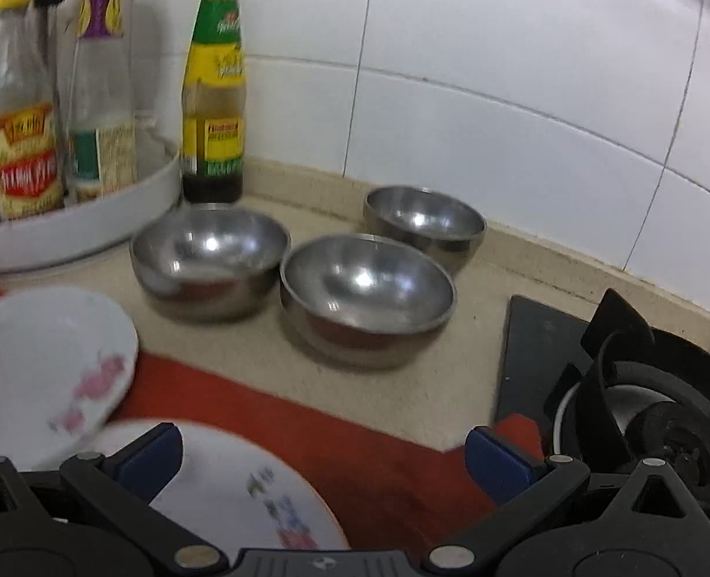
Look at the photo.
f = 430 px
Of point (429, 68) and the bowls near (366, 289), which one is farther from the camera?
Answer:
Point (429, 68)
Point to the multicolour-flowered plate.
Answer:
(226, 494)
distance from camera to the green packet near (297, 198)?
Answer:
The camera can't see the green packet from here.
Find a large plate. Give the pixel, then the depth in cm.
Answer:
(16, 371), 19.9 centimetres
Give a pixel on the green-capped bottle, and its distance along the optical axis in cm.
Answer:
(211, 91), 35.9 centimetres
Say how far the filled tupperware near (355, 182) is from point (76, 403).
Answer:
I don't see any filled tupperware in this image.
